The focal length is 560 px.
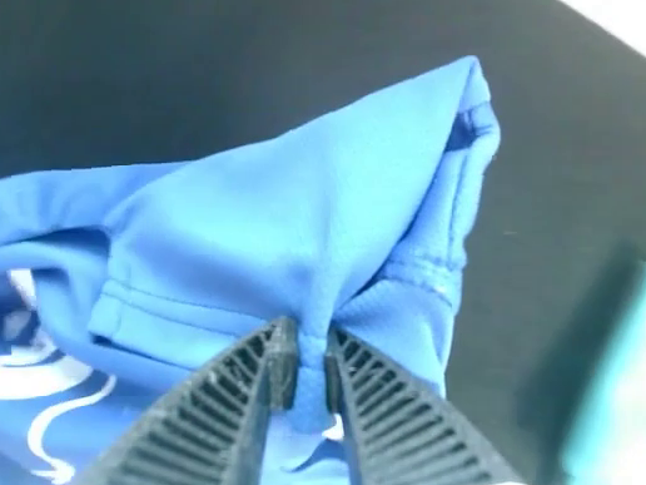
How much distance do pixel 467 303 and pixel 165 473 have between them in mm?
235

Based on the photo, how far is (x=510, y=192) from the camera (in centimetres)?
31.3

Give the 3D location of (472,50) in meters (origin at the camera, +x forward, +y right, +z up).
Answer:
(0.327, 0.087, 0.111)

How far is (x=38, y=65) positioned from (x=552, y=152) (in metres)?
0.279

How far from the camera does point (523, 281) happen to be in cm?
30.4

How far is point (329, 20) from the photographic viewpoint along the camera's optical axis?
31.9cm

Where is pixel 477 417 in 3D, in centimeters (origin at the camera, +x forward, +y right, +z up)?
(28.6, 8.0, -9.0)

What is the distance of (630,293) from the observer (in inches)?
12.20

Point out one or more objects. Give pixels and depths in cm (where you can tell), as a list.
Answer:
- teal fabric [632, 419]: 28.4 cm
- blue shirt [283, 242]

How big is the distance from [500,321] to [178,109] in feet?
0.665

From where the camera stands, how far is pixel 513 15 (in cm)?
33.5

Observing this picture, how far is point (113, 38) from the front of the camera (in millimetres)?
303

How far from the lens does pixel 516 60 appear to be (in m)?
0.329

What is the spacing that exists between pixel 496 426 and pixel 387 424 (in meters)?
0.215

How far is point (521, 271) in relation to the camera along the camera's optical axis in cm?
30.5
